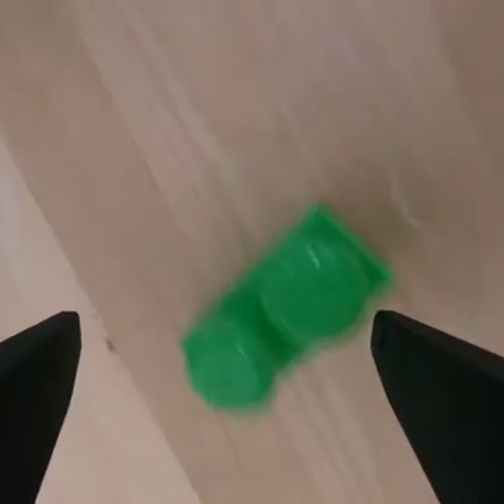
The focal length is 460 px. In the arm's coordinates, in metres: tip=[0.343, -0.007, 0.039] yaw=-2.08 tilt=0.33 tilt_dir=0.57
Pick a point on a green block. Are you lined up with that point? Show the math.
Green block: pixel (294, 303)
Where the gripper would land: (246, 312)
Error right in the picture ≈ 0.013 m
Error up in the picture ≈ 0.005 m
Picture right, in the arm's axes = (cos(yaw), sin(yaw)) = (cos(-2.08), sin(-2.08)) = (-0.487, -0.873)
Picture up, in the arm's axes = (-sin(yaw), cos(yaw)) = (0.873, -0.487)
Move = error right × picture right + error up × picture up = 0.013 × (-0.487, -0.873) + 0.005 × (0.873, -0.487) = (-0.002, -0.014) m
Target = tip + move = (0.343, -0.007) + (-0.002, -0.014) = (0.341, -0.021) m
Length of the move = √((-0.002)² + (-0.014)²) = 0.014 m
Lined up (within 0.02 m)? 0.014 < 0.02, so yes
